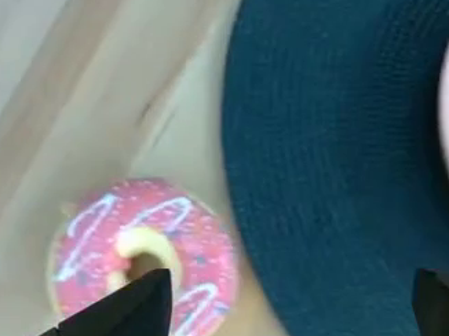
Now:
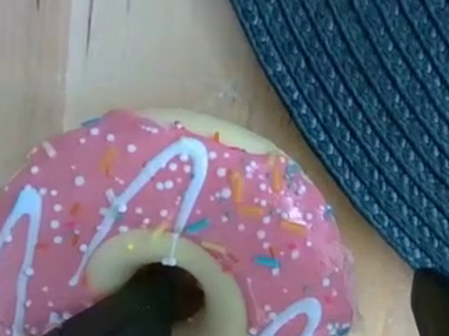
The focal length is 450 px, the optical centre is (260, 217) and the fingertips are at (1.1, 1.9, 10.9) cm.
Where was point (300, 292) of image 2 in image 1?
[208, 279]
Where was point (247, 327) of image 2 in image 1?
[180, 287]
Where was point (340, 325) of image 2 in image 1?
[224, 305]
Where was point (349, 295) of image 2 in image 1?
[232, 293]
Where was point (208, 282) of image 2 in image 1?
[171, 262]
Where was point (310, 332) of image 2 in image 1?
[207, 300]
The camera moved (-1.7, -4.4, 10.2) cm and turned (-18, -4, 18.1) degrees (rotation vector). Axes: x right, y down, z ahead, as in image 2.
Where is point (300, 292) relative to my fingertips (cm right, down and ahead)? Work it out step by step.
In image 1: (208, 279)
Lens distortion: small
With the camera's turn undone = (208, 279) rotated by (18, 4, -18.1) degrees = (239, 147)
Disparity in y = 147 - 292 = -145 px
Pixels from centre = 147 - 217 = -70 px
Depth = (focal length * move down - pixels from centre * move ahead) / disparity = (450 * (-4.4) - (-70) * 10.2) / (-145) = (-1980 - (-714)) / (-145) = -1266 / (-145) = 8.7 cm
Right of the camera = (x - centre x) * depth / focal length = (300 - 260) * 8.7 / 450 = 0.8 cm
Down from the camera = (y - centre y) * depth / focal length = (292 - 217) * 8.7 / 450 = 1.4 cm
Offset = (right, down, depth) - fingertips = (0.8, 1.4, 8.7) - (1.1, 1.9, 10.9) = (-0.3, -0.5, -2.2) cm
If I closed now, would that point be between the fingertips? maybe
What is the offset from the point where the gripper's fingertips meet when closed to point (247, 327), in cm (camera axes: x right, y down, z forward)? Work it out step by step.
In image 1: (180, 287)
Lens distortion: small
With the camera's turn undone = (180, 287) rotated by (18, 4, -18.1) degrees = (215, 163)
Disparity in y = 163 - 327 = -164 px
Pixels from centre = 163 - 217 = -54 px
Depth = (focal length * move down - pixels from centre * move ahead) / disparity = (450 * (-4.4) - (-54) * 10.2) / (-164) = (-1980 - (-550.8)) / (-164) = -1429.2 / (-164) = 8.7 cm
Right of the camera = (x - centre x) * depth / focal length = (247 - 260) * 8.7 / 450 = -0.3 cm
Down from the camera = (y - centre y) * depth / focal length = (327 - 217) * 8.7 / 450 = 2.1 cm
Offset = (right, down, depth) - fingertips = (-0.3, 2.1, 8.7) - (1.1, 1.9, 10.9) = (-1.4, 0.2, -2.2) cm
If I closed now, would that point be between the fingertips? yes
